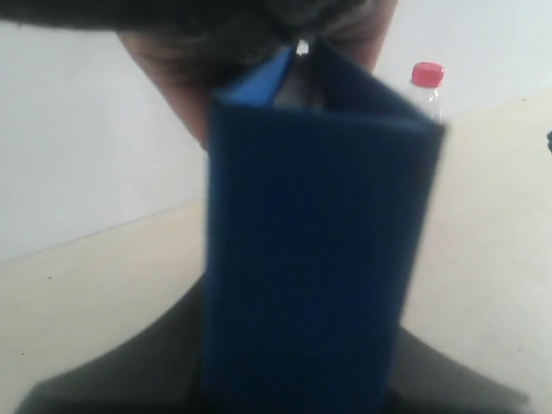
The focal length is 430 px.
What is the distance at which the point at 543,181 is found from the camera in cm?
74.0

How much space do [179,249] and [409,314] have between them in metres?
0.30

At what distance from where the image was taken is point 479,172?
761 millimetres

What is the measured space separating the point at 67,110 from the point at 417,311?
1.475 feet

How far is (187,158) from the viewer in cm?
59.1

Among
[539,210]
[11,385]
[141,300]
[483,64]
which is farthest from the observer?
[483,64]

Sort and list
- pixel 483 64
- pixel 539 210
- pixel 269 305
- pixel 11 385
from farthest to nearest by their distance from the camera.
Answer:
pixel 483 64 → pixel 539 210 → pixel 11 385 → pixel 269 305

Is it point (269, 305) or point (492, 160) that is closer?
point (269, 305)

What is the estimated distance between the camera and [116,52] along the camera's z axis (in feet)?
1.51

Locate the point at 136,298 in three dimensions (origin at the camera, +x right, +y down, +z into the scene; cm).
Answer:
(-16.2, 10.6, 51.3)

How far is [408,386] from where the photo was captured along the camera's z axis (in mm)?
60

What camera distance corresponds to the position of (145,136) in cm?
53.8

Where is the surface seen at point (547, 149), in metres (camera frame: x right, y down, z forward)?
(0.515, -0.111, 0.834)

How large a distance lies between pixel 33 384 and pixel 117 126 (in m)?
0.28

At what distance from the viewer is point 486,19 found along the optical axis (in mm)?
770

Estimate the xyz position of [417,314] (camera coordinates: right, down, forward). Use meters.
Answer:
(0.162, 0.122, 0.506)

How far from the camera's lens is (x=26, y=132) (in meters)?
0.46

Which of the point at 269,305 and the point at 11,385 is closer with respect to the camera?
the point at 269,305

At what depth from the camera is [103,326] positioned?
0.48 meters

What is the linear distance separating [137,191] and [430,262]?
396mm

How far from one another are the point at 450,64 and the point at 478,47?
0.223ft

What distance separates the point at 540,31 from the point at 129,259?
90.9 centimetres
